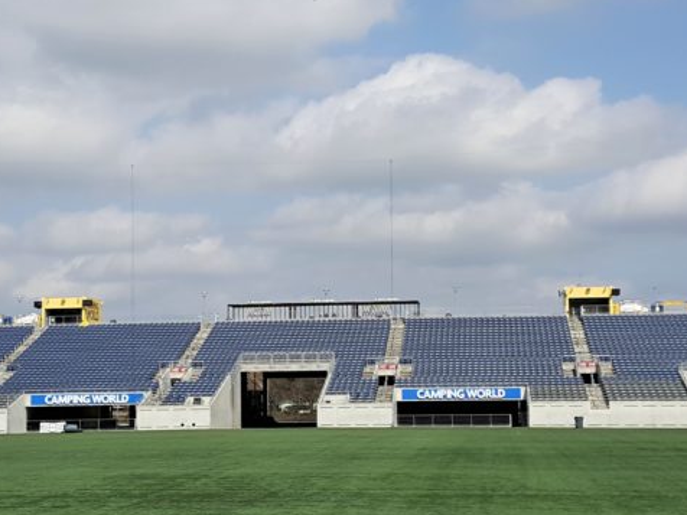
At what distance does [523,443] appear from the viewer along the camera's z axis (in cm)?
4483

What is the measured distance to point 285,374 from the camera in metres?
80.1

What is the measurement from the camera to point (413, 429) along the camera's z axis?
6493 cm

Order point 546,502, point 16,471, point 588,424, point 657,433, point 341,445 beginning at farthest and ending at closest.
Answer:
point 588,424, point 657,433, point 341,445, point 16,471, point 546,502

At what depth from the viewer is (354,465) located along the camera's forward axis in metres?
32.2

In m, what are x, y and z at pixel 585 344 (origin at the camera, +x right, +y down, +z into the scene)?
(15.40, 5.51, 80.61)

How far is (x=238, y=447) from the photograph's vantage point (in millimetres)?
42587

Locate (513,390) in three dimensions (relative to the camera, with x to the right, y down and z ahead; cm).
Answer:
(964, 756, 7191)

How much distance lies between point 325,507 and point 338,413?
50576 mm

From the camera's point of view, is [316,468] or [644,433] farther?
[644,433]

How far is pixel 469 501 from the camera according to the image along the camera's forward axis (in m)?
21.8

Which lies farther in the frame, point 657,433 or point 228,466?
point 657,433

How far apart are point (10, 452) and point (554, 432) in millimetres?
26776

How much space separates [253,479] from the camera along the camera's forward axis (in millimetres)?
26884

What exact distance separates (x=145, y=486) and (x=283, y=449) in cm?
1640

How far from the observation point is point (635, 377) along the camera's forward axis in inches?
2920

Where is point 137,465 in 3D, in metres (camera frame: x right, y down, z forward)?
(-5.42, 5.47, 32.84)

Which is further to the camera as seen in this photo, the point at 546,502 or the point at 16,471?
the point at 16,471

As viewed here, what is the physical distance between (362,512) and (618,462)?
1510 cm

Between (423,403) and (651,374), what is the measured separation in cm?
1344

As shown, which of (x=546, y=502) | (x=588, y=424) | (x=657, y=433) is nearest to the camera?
(x=546, y=502)

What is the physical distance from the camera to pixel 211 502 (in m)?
21.5

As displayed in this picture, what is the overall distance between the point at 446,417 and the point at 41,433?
2294cm
